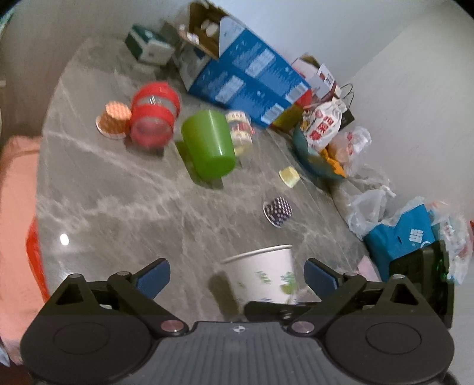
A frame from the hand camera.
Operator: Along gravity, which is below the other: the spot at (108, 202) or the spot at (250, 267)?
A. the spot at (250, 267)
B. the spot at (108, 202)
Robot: B
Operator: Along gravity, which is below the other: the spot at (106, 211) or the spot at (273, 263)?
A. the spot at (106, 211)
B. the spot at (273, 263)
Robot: A
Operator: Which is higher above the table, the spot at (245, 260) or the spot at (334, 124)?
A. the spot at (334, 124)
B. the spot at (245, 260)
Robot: A
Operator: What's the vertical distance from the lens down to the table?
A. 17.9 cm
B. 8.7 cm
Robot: A
